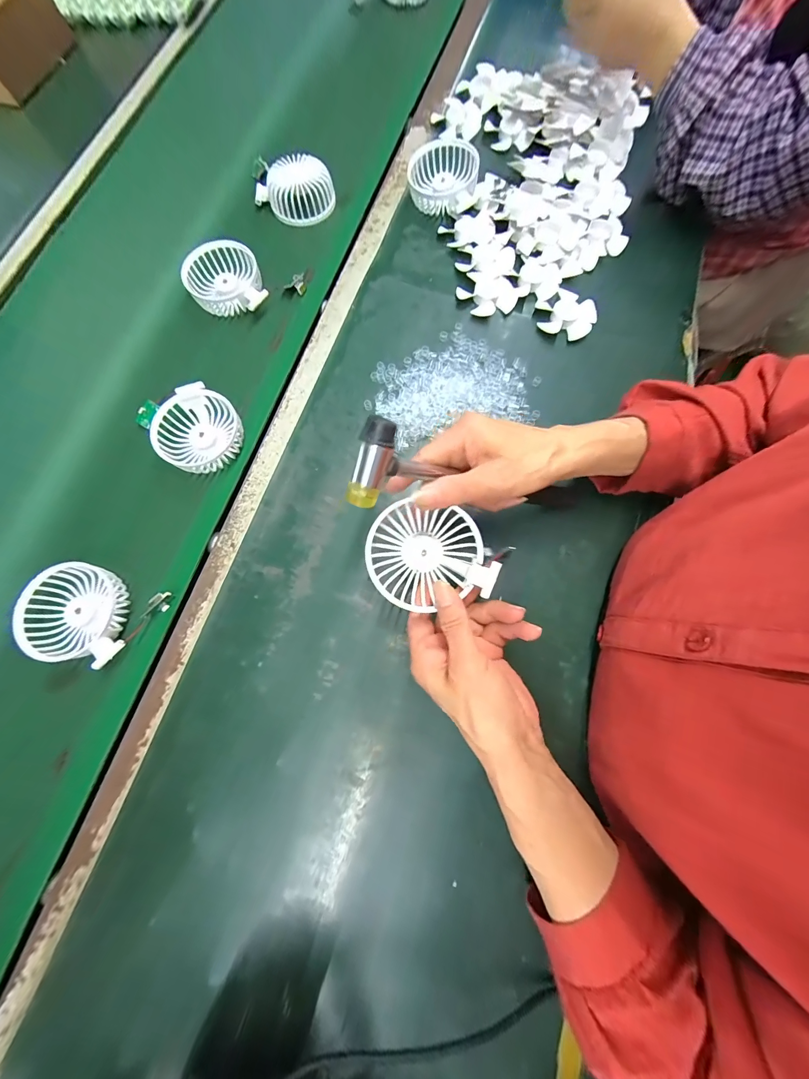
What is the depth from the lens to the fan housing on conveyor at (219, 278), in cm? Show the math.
Edge pixels: (180, 277), (261, 277)
Real size across the view ≈ 10.1 cm
Size in pixels = 261 − 180 = 81 px
Focal length ≈ 360 px
Distance from the camera = focal length × real size / size in pixels = 360 × 10.1 / 81 = 44.9 cm
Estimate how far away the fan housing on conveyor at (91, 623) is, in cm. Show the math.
Edge pixels: (12, 610), (168, 609)
Real size across the view ≈ 14.9 cm
Size in pixels = √((168 − 12)² + (610 − 609)²) = 156 px
Distance from the camera = focal length × real size / size in pixels = 360 × 14.9 / 156 = 34.4 cm
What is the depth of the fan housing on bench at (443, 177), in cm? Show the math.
Edge pixels: (437, 138), (437, 216)
Real size across the view ≈ 10.2 cm
Size in pixels = 216 − 138 = 78 px
Distance from the camera = focal length × real size / size in pixels = 360 × 10.2 / 78 = 47.1 cm
